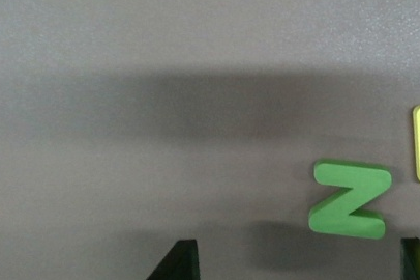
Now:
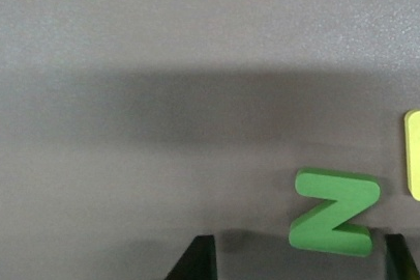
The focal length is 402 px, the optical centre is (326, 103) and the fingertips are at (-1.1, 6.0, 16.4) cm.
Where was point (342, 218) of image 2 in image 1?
[357, 204]
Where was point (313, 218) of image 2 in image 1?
[331, 204]
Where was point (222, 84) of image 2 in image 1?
[246, 83]
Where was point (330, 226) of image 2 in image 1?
[346, 211]
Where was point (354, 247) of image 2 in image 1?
[368, 230]
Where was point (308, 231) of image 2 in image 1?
[326, 216]
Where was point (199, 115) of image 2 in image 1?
[224, 112]
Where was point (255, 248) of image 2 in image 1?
[276, 233]
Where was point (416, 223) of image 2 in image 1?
out of view
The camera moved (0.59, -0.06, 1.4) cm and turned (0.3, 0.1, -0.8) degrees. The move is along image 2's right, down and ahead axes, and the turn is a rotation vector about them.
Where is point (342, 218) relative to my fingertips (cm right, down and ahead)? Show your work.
In image 1: (357, 204)
Lens distortion: small
Without the rotation = (357, 204) rotated by (-0.3, -0.1, 0.8) degrees = (355, 207)
Disparity in x = 355 - 342 = 13 px
Pixels from centre = 355 - 326 = 29 px
Depth = (focal length · move right - pixels from centre · move ahead) / disparity = (402 · 0.59 - 29 · 1.4) / 13 = (237.18 - 40.6) / 13 = 196.58 / 13 = 15.1 cm
Right of the camera = (x - centre x) · depth / focal length = (342 - 326) · 15.1 / 402 = 0.6 cm
Down from the camera = (y - centre y) · depth / focal length = (218 - 103) · 15.1 / 402 = 4.3 cm
Offset = (right, down, depth) - fingertips = (0.6, 4.3, 15.1) - (-1.1, 6.0, 16.4) = (1.7, -1.7, -1.3) cm
Between the fingers? maybe
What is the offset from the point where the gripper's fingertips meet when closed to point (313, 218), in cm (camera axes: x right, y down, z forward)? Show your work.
In image 1: (331, 204)
Lens distortion: small
Without the rotation = (331, 204) rotated by (-0.3, -0.1, 0.8) degrees = (329, 206)
Disparity in x = 329 - 313 = 16 px
Pixels from centre = 329 - 326 = 3 px
Depth = (focal length · move right - pixels from centre · move ahead) / disparity = (402 · 0.59 - 3 · 1.4) / 16 = (237.18 - 4.2) / 16 = 232.98 / 16 = 14.6 cm
Right of the camera = (x - centre x) · depth / focal length = (313 - 326) · 14.6 / 402 = -0.5 cm
Down from the camera = (y - centre y) · depth / focal length = (218 - 103) · 14.6 / 402 = 4.2 cm
Offset = (right, down, depth) - fingertips = (-0.5, 4.2, 14.6) - (-1.1, 6.0, 16.4) = (0.6, -1.8, -1.8) cm
Between the fingers? no
